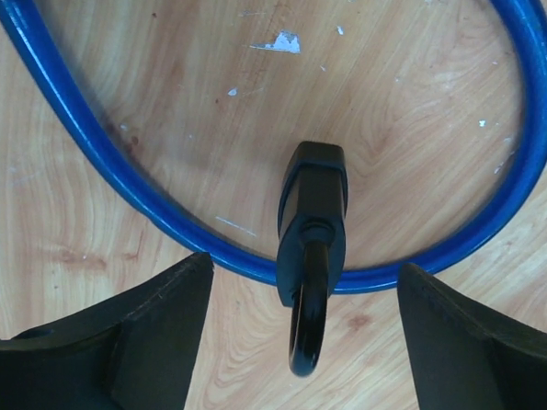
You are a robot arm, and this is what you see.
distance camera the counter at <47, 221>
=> 8.5 inches
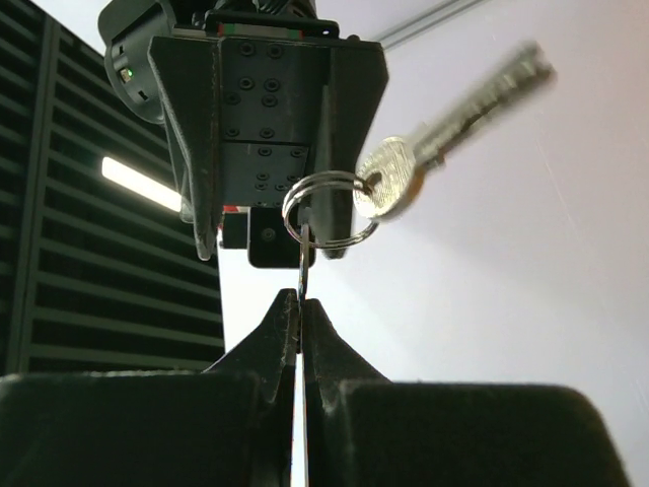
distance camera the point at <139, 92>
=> 10.0 inches
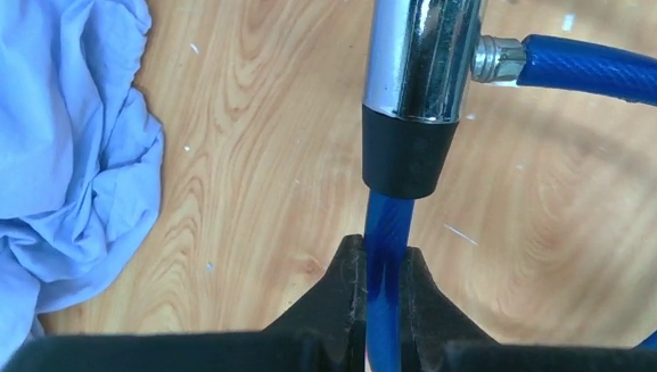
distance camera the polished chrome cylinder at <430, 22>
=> 3.8 inches
